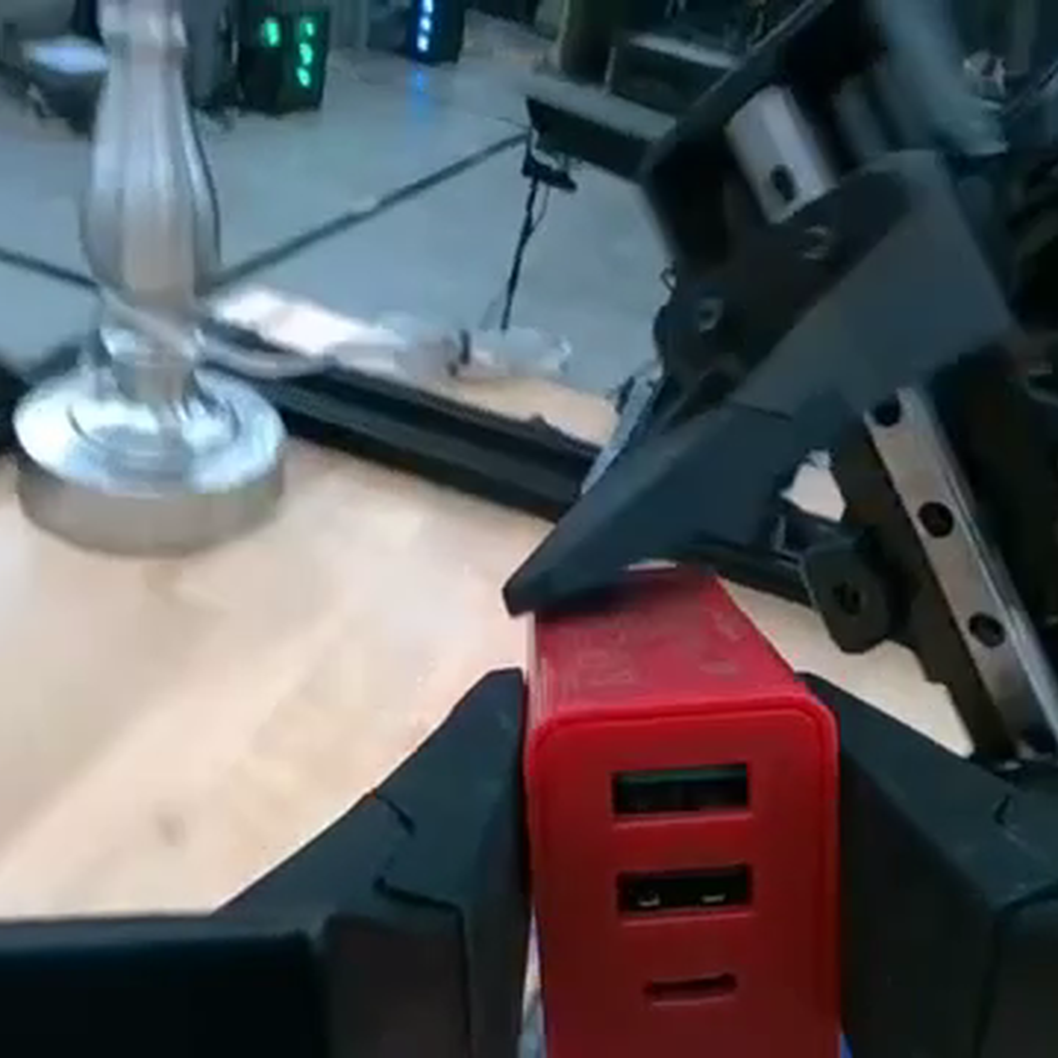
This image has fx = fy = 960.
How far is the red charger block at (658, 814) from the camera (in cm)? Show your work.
Real size: about 2.6 cm
Edges: (530, 816), (836, 813)
Apparent size = sqrt((836 - 530)^2 + (816 - 813)^2) = 306 px
Depth = focal length * real size / apparent size = 960 * 2.6 / 306 = 8.2 cm
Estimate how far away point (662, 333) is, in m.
0.169
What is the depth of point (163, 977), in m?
0.036
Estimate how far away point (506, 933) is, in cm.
7.7
